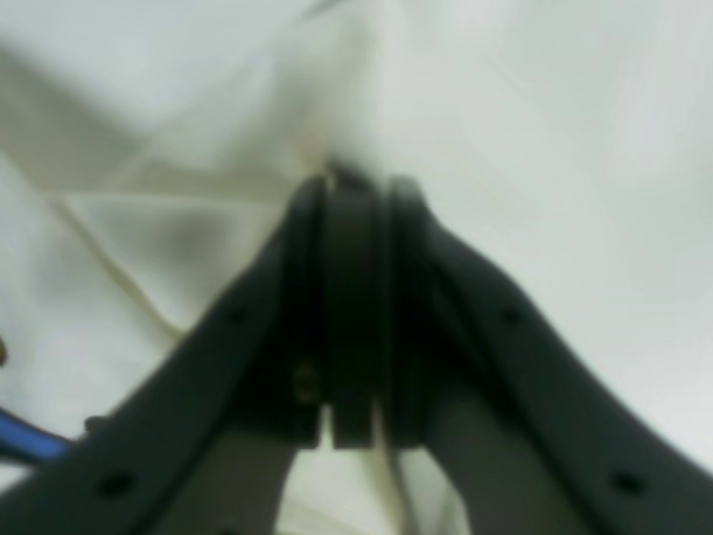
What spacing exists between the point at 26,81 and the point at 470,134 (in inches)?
4.95

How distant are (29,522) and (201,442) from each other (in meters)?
0.016

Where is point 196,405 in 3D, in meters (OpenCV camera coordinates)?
(-0.017, 0.015, 0.070)

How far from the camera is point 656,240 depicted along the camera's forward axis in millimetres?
182

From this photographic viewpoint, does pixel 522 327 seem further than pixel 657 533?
Yes

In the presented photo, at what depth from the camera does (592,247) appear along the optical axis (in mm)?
182

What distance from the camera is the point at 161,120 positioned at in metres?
0.178

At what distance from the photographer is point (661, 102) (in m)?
0.182

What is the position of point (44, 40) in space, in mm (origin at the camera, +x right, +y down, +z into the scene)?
(-87, -64, 181)

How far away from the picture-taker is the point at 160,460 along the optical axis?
6.2 centimetres

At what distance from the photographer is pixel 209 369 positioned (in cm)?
7.5

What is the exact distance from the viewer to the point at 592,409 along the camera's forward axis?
0.067m

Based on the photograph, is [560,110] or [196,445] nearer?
[196,445]

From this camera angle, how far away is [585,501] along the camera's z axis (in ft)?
0.181

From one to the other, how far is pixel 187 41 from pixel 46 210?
6.1cm

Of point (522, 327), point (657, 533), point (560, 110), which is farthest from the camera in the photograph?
point (560, 110)

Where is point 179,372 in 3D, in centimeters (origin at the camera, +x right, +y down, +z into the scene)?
(-2.0, 1.2, 7.5)

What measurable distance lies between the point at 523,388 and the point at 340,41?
13.5cm

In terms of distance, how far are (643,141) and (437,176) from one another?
0.061 metres

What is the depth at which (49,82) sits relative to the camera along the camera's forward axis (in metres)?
0.181

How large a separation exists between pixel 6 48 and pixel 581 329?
0.595ft

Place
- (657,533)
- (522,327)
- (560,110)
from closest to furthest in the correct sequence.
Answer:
(657,533) < (522,327) < (560,110)
